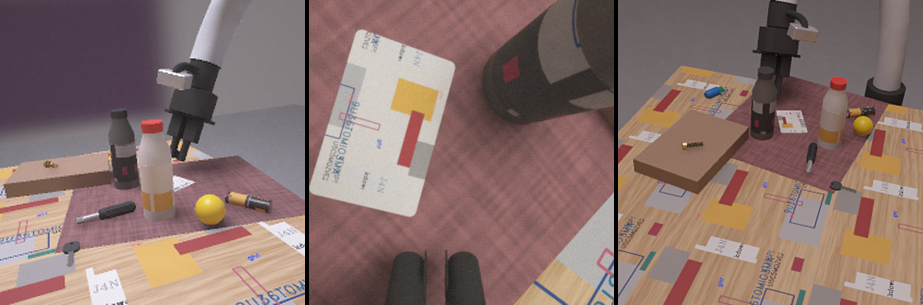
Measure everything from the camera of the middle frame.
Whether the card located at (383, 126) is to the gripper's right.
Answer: no
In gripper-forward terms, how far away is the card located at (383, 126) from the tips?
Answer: 1.8in
